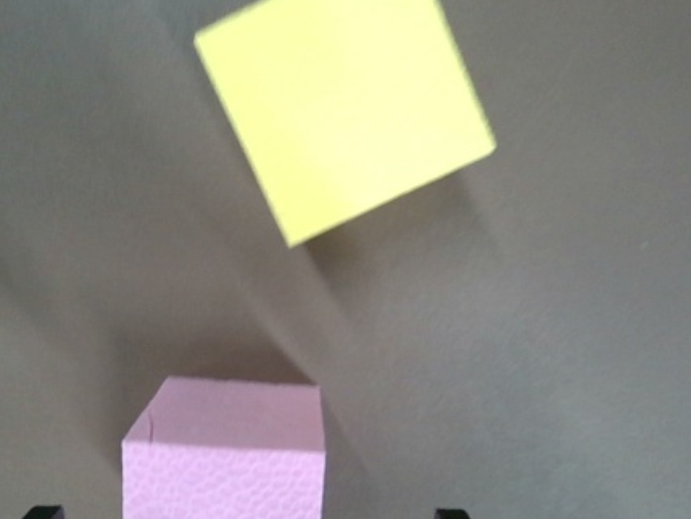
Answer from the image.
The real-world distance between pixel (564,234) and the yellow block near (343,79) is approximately 11 centimetres.
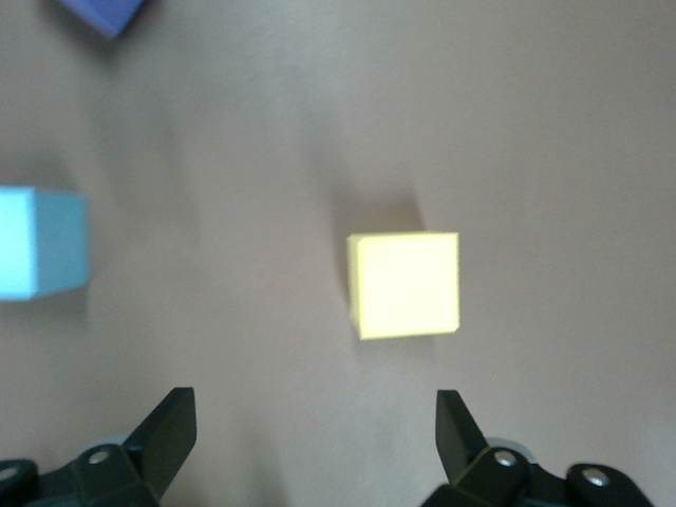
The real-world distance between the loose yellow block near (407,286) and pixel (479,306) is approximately 10 centimetres.
